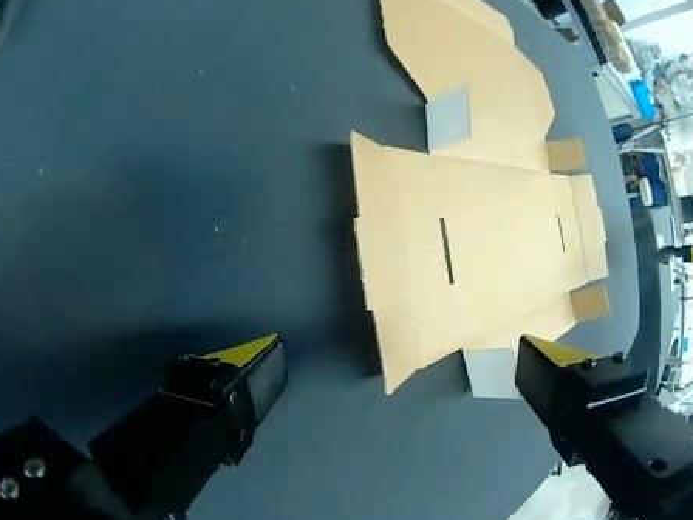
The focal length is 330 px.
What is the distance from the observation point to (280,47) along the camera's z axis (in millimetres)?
166

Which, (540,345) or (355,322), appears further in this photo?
(355,322)

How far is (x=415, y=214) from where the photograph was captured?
0.20m

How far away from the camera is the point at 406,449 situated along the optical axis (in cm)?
18.7

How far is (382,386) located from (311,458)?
6.2 centimetres

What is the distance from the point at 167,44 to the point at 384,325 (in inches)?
7.88

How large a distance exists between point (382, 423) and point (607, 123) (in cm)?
76.4

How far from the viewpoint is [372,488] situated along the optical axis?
0.17 meters

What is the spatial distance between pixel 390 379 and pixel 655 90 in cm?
486.3

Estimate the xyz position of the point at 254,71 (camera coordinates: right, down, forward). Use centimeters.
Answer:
(-5.7, -10.4, 15.8)

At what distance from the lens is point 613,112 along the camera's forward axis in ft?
7.51

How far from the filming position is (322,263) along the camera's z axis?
17.3cm

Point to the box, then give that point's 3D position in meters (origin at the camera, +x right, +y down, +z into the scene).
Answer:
[488, 234], at (0.112, -0.019, 0.240)

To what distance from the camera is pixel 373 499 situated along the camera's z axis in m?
0.17

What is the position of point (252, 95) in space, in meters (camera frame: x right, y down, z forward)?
(-0.055, -0.088, 0.158)

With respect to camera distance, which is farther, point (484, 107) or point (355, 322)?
point (484, 107)

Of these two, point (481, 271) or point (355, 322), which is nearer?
point (355, 322)

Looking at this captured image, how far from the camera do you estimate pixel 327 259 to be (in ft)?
0.57
